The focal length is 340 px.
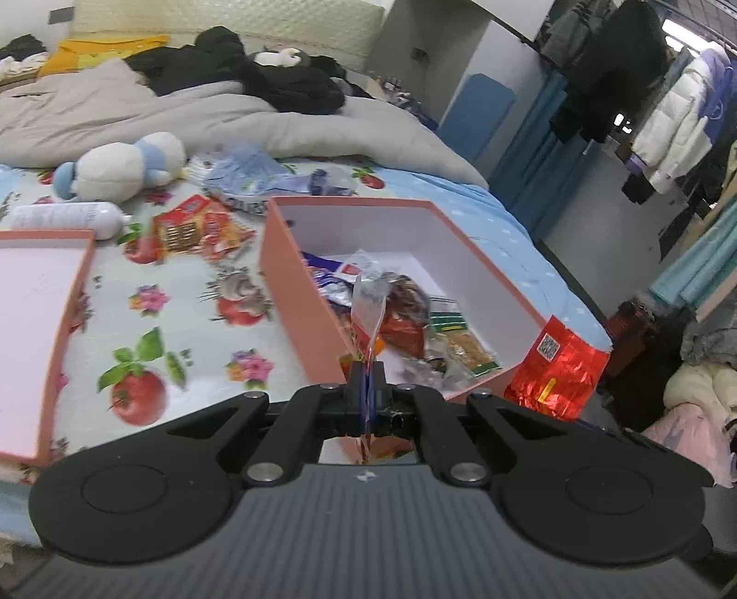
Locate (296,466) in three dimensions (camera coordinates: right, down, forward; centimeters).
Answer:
(-1.5, 3.6, 6.2)

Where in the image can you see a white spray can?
(65, 217)

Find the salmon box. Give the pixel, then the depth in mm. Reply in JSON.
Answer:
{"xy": [295, 277], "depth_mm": 389}

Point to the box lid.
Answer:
(32, 314)

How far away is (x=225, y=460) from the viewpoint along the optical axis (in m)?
0.065

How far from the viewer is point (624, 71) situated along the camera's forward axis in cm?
92.5

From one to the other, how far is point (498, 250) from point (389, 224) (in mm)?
372

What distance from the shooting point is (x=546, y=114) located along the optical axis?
2.008 meters

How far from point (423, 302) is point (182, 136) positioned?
0.569 m

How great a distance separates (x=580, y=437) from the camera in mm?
65

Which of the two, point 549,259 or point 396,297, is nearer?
point 396,297

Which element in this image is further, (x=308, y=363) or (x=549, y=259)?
(x=549, y=259)

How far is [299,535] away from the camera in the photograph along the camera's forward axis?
0.043 meters

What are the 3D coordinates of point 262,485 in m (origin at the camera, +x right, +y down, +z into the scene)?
(-0.020, 0.037, 0.056)

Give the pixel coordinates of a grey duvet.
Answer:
(231, 120)

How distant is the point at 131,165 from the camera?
1.423 feet

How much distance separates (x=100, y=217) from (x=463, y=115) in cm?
189.9

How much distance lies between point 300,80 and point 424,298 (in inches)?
31.53

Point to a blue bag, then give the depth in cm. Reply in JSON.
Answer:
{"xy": [258, 178], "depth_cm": 62.5}

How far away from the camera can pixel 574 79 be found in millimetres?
1032

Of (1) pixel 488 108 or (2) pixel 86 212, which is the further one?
(1) pixel 488 108

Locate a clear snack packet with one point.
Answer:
(366, 314)

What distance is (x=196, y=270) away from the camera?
46.0 centimetres
